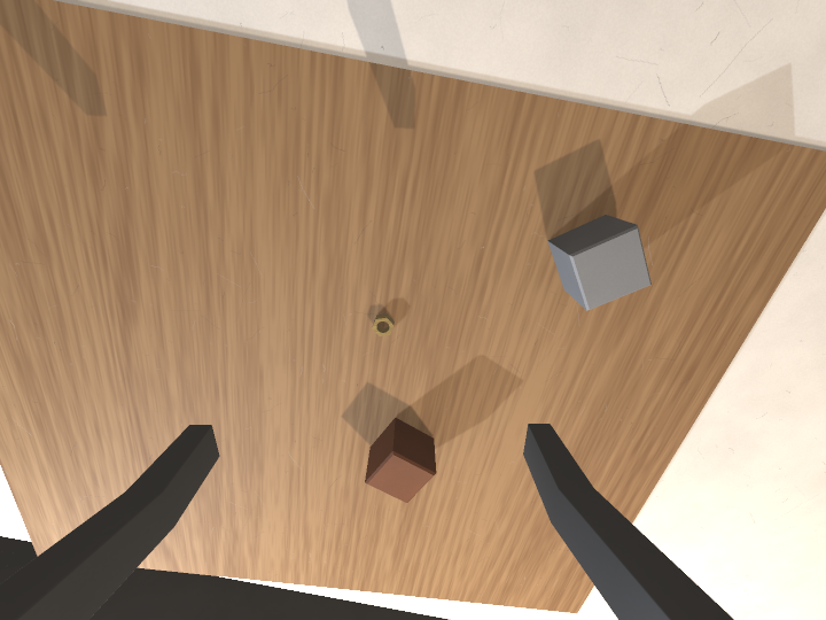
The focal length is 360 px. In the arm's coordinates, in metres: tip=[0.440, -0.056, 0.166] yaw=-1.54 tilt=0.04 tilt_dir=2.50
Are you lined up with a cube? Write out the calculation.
Cube: at (400, 460)
Going straight down, the gripper lands at: (389, 322)
Gap right in the image ≈ 0.006 m
Gap up in the image ≈ -0.065 m
Image right, in the arm's axes = (cos(yaw), sin(yaw)) = (cos(-1.54), sin(-1.54)) = (0.031, -1.000)
Image up, in the arm's axes = (-sin(yaw), cos(yaw)) = (1.000, 0.031)
Move = gap right × image right + gap up × image up = 0.006 × (0.031, -1.000) + (-0.065) × (1.000, 0.031) = (-0.065, -0.008) m
New position = tip + move = (0.440, -0.056) + (-0.065, -0.008) = (0.375, -0.064) m
Length of the move = √((-0.065)² + (-0.008)²) = 0.065 m
Lined up (within 0.02 m)? 0.065 ≥ 0.02, so no
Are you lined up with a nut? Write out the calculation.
Nut: at (381, 330)
Going straight down, the gripper lands at: (389, 322)
Gap right in the image ≈ -0.004 m
Gap up in the image ≈ -0.003 m
Image right, in the arm's axes = (cos(yaw), sin(yaw)) = (cos(-1.54), sin(-1.54)) = (0.031, -1.000)
Image up, in the arm's axes = (-sin(yaw), cos(yaw)) = (1.000, 0.031)
Move = gap right × image right + gap up × image up = -0.004 × (0.031, -1.000) + (-0.003) × (1.000, 0.031) = (-0.003, 0.004) m
New position = tip + move = (0.440, -0.056) + (-0.003, 0.004) = (0.437, -0.052) m
Length of the move = √((-0.003)² + 0.004²) = 0.005 m
Lined up (within 0.02 m)? 0.005 < 0.02, so yes
